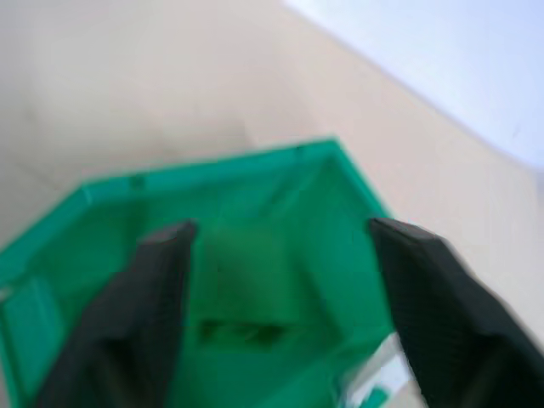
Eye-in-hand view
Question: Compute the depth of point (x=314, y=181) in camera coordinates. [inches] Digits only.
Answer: 7.1

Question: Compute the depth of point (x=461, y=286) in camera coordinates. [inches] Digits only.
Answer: 2.5

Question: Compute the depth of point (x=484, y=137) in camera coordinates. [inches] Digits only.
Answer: 18.8

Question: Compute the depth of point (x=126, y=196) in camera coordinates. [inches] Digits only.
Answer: 4.3

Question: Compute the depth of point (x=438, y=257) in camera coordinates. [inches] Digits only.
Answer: 2.7

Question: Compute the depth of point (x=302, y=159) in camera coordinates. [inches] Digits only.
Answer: 6.2

